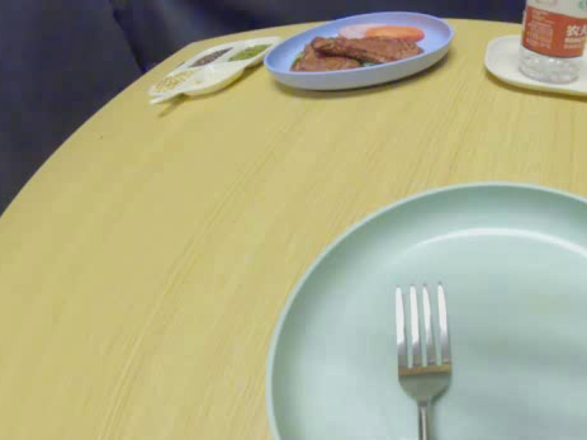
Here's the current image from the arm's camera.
In terms of depth, which comes first from the camera: the surface at (x=227, y=168) or the fork located at (x=424, y=355)?
Answer: The fork located at (x=424, y=355).
In terms of depth, which comes first from the camera: the surface at (x=528, y=298) or the round wooden bench located at (x=123, y=308)?
Answer: The surface at (x=528, y=298).
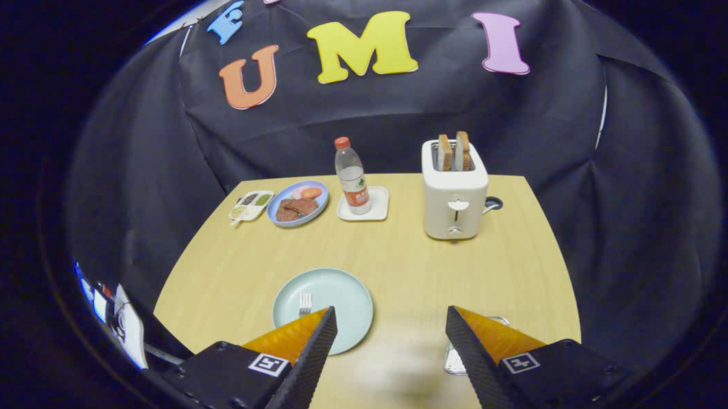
In terms of depth, which comes first from the camera: the wooden table located at (x=394, y=253) or the surface at (x=265, y=107)?
Answer: The wooden table located at (x=394, y=253).
In terms of depth, which comes first from the camera: the small divided dish located at (x=251, y=205) or the white toaster located at (x=454, y=201)?
Answer: The white toaster.
